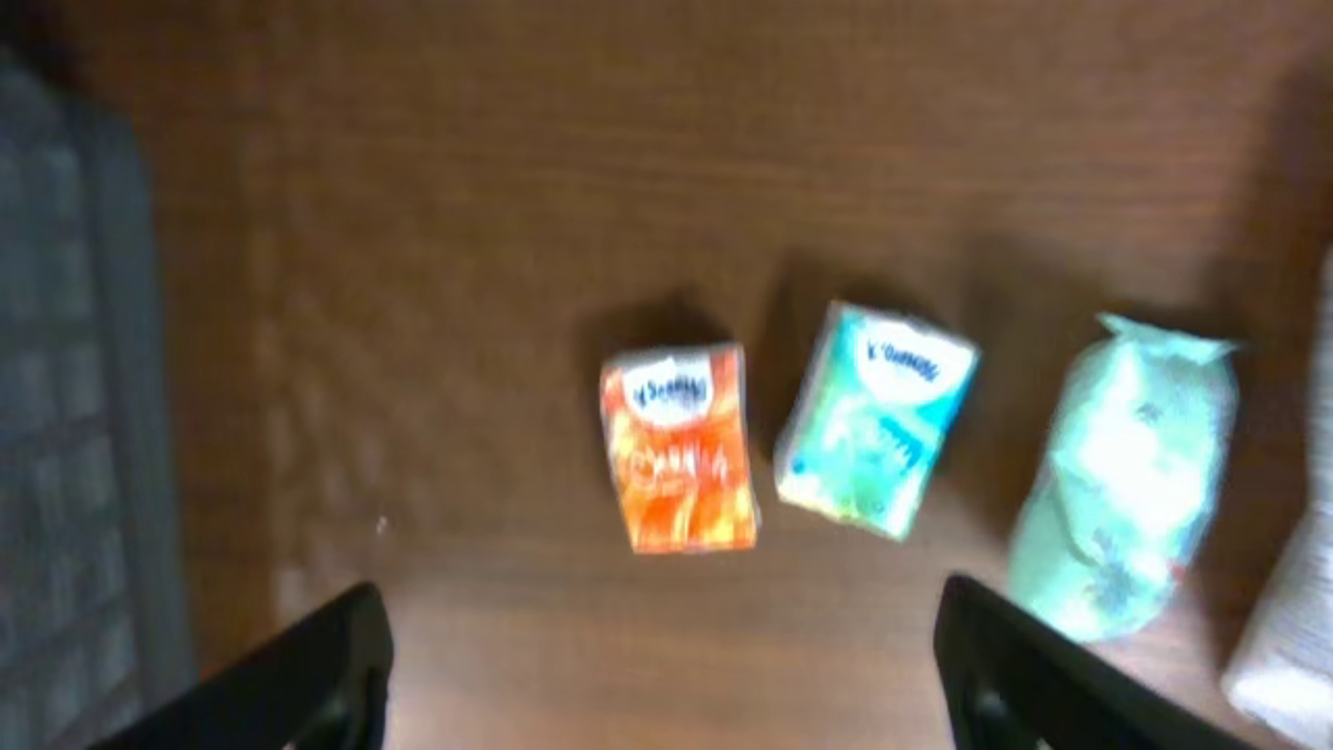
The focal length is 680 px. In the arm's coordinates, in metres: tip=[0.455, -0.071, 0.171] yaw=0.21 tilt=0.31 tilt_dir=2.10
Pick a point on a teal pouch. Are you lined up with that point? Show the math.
Teal pouch: at (890, 367)
Spot straight below the gripper: (709, 401)
Gap right in the image ~ 0.064 m
Gap up in the image ~ 0.015 m
Image right, in the arm's axes = (cos(yaw), sin(yaw)) = (cos(0.21), sin(0.21)) = (0.978, 0.208)
Image up, in the arm's axes = (-sin(yaw), cos(yaw)) = (-0.208, 0.978)
Move = gap right * image right + gap up * image up = 0.064 * (0.978, 0.208) + 0.015 * (-0.208, 0.978) = (0.059, 0.028) m
Goal = tip + move = (0.455, -0.071) + (0.059, 0.028) = (0.514, -0.043) m
Distance to move = sqrt(0.059**2 + 0.028**2) = 0.065 m
Lined up (within 0.02 m)? 0.065 >= 0.02, so no
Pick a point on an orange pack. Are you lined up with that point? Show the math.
Orange pack: at (673, 388)
Spot straight below the gripper: (709, 401)
Gap right in the image ~ -0.013 m
Gap up in the image ~ 0.005 m
Image right, in the arm's axes = (cos(yaw), sin(yaw)) = (cos(0.21), sin(0.21)) = (0.978, 0.208)
Image up, in the arm's axes = (-sin(yaw), cos(yaw)) = (-0.208, 0.978)
Move = gap right * image right + gap up * image up = -0.013 * (0.978, 0.208) + 0.005 * (-0.208, 0.978) = (-0.014, 0.002) m
Goal = tip + move = (0.455, -0.071) + (-0.014, 0.002) = (0.441, -0.069) m
Distance to move = sqrt((-0.014)**2 + 0.002**2) = 0.014 m
Lined up (within 0.02 m)? 0.014 < 0.02, so yes
